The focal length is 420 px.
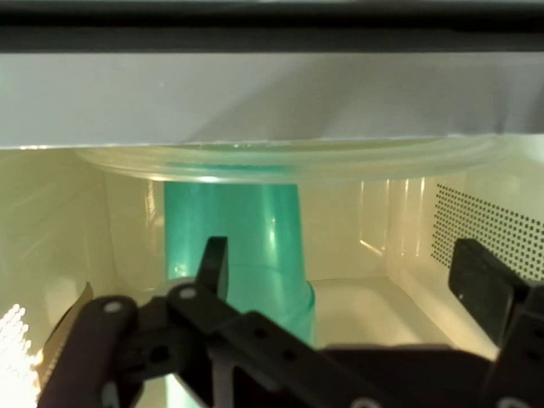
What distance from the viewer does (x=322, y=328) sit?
396 millimetres

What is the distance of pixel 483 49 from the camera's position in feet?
0.523

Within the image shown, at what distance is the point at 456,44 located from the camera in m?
0.162

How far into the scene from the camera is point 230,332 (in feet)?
0.296

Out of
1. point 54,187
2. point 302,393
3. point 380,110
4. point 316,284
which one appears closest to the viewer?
point 302,393

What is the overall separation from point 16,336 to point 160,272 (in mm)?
217

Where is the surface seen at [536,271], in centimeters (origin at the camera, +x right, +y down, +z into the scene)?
(16.8, 4.3, 26.9)

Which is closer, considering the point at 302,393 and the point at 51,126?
the point at 302,393

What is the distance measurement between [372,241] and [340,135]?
1.020 feet

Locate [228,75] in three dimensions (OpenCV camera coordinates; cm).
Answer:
(-1.5, -4.5, 14.6)

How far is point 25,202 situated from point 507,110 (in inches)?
9.55

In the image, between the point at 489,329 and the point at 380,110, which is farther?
the point at 380,110

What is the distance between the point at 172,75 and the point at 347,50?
0.064 metres

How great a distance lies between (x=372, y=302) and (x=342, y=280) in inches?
1.82

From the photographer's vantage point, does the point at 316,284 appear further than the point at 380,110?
Yes

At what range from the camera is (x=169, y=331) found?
0.112 metres

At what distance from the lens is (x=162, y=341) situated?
11.2 cm

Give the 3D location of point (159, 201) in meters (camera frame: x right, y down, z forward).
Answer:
(-0.113, -0.003, 0.413)

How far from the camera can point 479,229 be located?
0.327m

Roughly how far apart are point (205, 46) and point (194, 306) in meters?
0.093

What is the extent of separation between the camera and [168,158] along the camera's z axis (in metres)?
0.156

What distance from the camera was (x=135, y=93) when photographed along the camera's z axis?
0.143 meters

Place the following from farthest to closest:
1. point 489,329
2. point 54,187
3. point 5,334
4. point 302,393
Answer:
point 54,187
point 5,334
point 489,329
point 302,393
